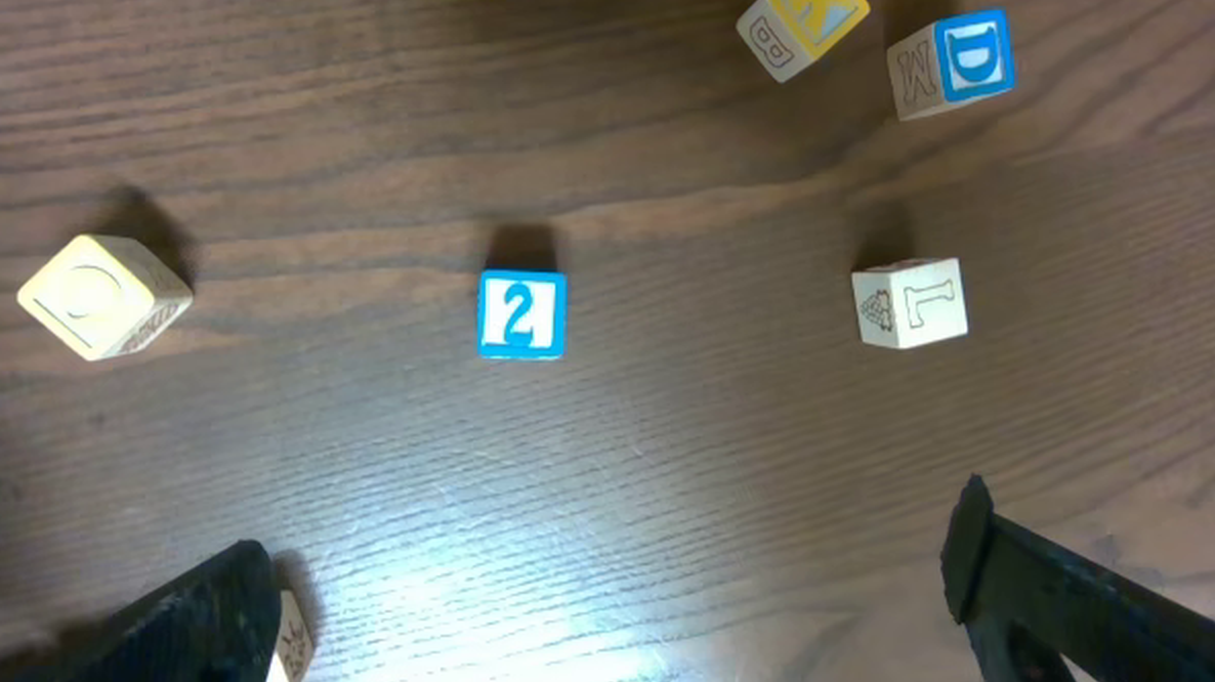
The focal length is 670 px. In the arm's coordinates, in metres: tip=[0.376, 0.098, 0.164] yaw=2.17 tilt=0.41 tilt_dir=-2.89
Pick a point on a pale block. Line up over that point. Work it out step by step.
Pale block: pixel (105, 295)
Going straight down, the gripper lands at: (535, 411)
Offset right in the image ≈ -0.138 m
Offset up in the image ≈ 0.043 m
Image right, in the arm's axes = (cos(yaw), sin(yaw)) = (cos(2.17), sin(2.17)) = (-0.564, 0.826)
Image up, in the arm's axes = (-sin(yaw), cos(yaw)) = (-0.826, -0.564)
Move = offset right × image right + offset up × image up = -0.138 × (-0.564, 0.826) + 0.043 × (-0.826, -0.564) = (0.042, -0.138) m
Target = tip + move = (0.376, 0.098) + (0.042, -0.138) = (0.418, -0.040) m
Distance to move = √(0.042² + (-0.138)²) = 0.144 m
Lined up to begin with (within 0.02 m)? 0.144 ≥ 0.02, so no
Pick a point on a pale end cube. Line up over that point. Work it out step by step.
Pale end cube: pixel (291, 656)
Going straight down, the gripper lands at: (535, 411)
Offset right in the image ≈ -0.090 m
Offset up in the image ≈ -0.087 m
Image right, in the arm's axes = (cos(yaw), sin(yaw)) = (cos(2.17), sin(2.17)) = (-0.564, 0.826)
Image up, in the arm's axes = (-sin(yaw), cos(yaw)) = (-0.826, -0.564)
Move = offset right × image right + offset up × image up = -0.090 × (-0.564, 0.826) + (-0.087) × (-0.826, -0.564) = (0.123, -0.025) m
Target = tip + move = (0.376, 0.098) + (0.123, -0.025) = (0.499, 0.073) m
Distance to move = √(0.123² + (-0.025)²) = 0.126 m
Lined up to begin with (within 0.02 m)? 0.126 ≥ 0.02, so no
